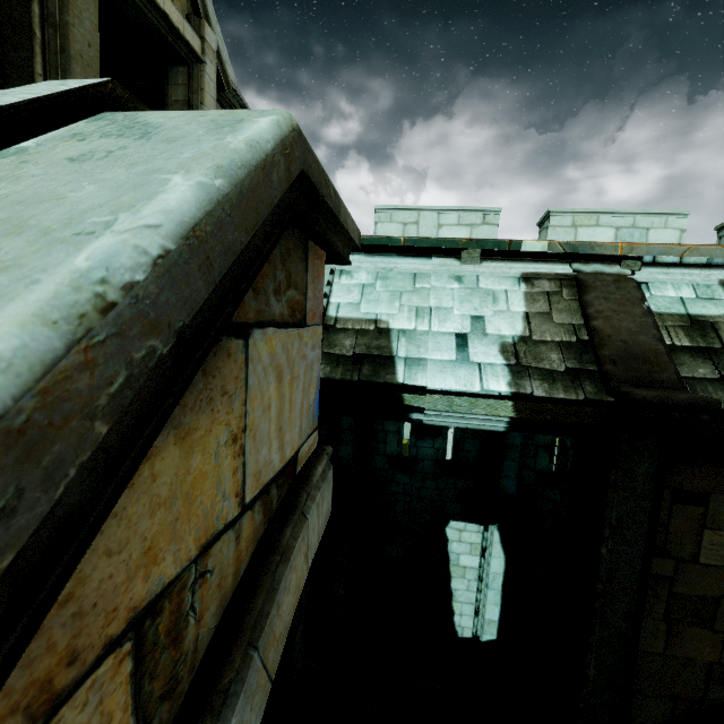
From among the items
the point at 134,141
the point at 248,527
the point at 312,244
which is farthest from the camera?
the point at 312,244

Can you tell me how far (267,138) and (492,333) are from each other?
11.1 feet

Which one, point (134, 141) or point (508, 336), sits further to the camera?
point (508, 336)

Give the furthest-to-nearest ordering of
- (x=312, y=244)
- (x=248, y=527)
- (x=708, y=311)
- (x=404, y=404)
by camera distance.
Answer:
(x=708, y=311) > (x=404, y=404) > (x=312, y=244) > (x=248, y=527)

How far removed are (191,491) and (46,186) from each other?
0.93m

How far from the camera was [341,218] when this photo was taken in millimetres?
2385

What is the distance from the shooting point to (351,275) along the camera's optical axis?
4.66 meters

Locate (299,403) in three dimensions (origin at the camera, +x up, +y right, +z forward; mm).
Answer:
(-258, -393, 2266)

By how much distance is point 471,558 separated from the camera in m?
8.14

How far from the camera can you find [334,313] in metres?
4.38

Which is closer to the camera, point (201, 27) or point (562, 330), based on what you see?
point (562, 330)

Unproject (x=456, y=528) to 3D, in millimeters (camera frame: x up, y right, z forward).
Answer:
(-3738, 2116, 8109)

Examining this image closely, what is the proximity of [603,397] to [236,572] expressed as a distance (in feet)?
11.4

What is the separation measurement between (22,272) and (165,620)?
1.03 meters

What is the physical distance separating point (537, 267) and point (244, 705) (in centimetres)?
477

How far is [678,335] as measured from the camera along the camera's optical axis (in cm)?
389

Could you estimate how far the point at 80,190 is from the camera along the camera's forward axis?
0.88 metres

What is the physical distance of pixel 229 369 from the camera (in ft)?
4.42

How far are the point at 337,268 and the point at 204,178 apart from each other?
3900mm

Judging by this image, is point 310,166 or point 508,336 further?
point 508,336

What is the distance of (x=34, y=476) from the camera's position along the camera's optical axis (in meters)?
0.51

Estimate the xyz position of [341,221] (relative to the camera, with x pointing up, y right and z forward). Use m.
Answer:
(0.93, -0.14, 2.40)

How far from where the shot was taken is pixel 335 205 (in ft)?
7.21
